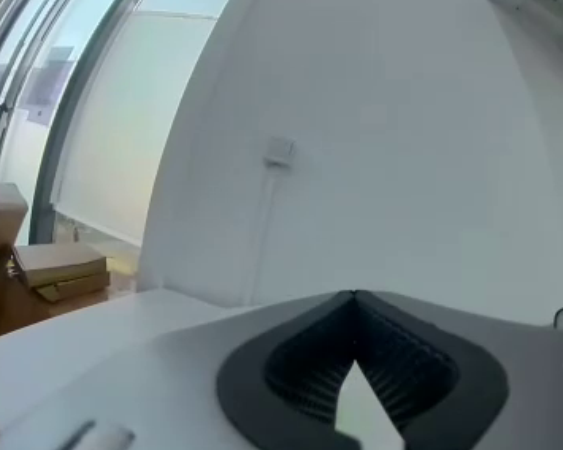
At what distance from the camera does the surface at x=343, y=30 appear? I need it in centimeters. Roughly is fine.
69 cm
Using depth, how far is the surface at x=338, y=221 from the surface at x=416, y=72? I need it in centimeters. Roughly is fine.
64 cm
Say the depth of the surface at x=416, y=72. I need it in centimeters. Roughly is fine.
67 cm
Is the camera more than 29 cm away from the surface at x=555, y=91?
yes
Camera-to-surface at x=338, y=221 range? I need it in centimeters. Roughly is fine.
73 cm
the depth at the surface at x=392, y=163? I need it in centimeters. Roughly is fine.
70 cm
